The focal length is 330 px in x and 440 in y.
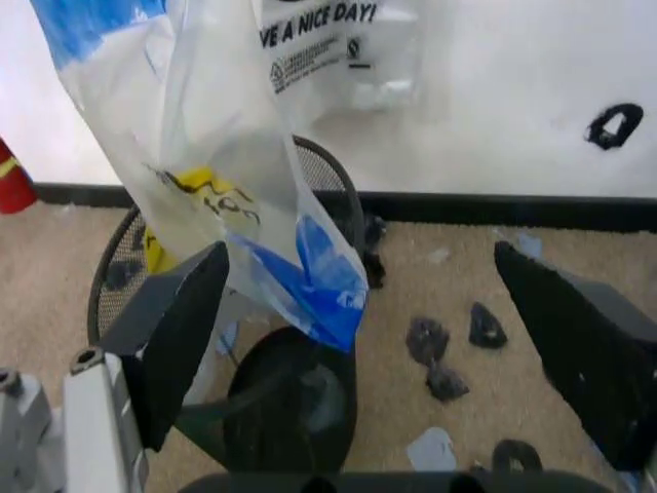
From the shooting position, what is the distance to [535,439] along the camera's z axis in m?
0.403

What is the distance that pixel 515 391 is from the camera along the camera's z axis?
0.434m

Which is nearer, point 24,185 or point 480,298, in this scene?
point 480,298

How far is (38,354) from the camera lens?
0.578m

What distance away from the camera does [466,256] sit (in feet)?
1.815

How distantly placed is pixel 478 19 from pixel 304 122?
0.241 m

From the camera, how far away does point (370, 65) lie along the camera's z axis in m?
0.450

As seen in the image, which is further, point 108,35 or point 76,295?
point 76,295

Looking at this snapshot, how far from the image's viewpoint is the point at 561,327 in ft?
0.295

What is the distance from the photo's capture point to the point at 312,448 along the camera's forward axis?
428 millimetres

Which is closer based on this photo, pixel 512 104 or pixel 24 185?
pixel 512 104

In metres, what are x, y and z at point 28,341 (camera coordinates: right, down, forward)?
(-0.536, 0.125, 0.597)

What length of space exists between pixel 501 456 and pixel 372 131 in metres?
0.377

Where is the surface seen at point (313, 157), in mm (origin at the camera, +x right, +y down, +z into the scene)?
(-12, -70, 343)

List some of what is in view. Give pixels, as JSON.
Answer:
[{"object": "bag", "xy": [236, 194]}, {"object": "mesh bin", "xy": [313, 400]}]

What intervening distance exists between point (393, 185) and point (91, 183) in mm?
664

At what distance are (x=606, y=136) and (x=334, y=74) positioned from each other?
38.4 cm

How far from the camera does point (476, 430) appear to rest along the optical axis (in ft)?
1.371
